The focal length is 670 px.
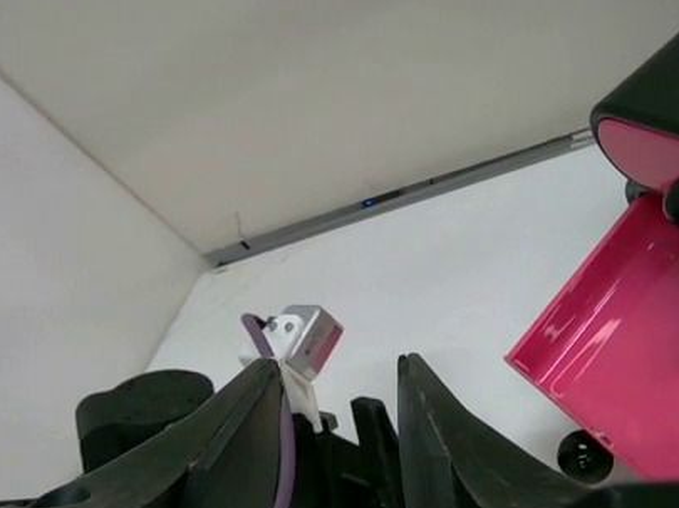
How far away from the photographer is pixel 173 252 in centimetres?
103.9

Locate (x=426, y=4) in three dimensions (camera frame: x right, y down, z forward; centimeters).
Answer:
(8.6, -24.5, 65.8)

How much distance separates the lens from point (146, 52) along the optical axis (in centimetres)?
80.4

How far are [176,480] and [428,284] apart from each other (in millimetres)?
598

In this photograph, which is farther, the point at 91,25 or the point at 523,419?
the point at 91,25

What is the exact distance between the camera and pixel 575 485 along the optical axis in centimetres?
7.4

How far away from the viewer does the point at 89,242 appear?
0.935 metres

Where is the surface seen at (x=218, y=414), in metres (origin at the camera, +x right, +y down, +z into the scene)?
(-0.019, 0.026, 0.106)

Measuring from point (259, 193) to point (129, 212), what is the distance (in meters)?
0.209

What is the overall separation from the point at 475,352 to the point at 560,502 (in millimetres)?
502

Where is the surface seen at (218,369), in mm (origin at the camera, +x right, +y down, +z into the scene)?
(-148, 143, 815)

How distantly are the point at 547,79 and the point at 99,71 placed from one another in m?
0.541

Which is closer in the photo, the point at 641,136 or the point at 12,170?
the point at 641,136

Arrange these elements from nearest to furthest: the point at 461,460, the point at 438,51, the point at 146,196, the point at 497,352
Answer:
the point at 461,460
the point at 497,352
the point at 438,51
the point at 146,196

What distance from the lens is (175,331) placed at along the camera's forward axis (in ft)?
3.203

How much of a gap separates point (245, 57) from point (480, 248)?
0.349 m

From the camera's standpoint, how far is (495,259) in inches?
24.72

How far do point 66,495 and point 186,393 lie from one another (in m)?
0.258

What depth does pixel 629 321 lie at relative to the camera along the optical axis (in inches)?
15.57

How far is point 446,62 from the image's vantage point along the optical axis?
27.46 inches

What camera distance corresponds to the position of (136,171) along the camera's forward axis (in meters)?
0.966

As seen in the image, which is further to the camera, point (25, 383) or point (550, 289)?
point (25, 383)

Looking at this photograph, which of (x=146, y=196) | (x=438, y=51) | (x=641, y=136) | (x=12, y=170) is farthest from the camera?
(x=146, y=196)
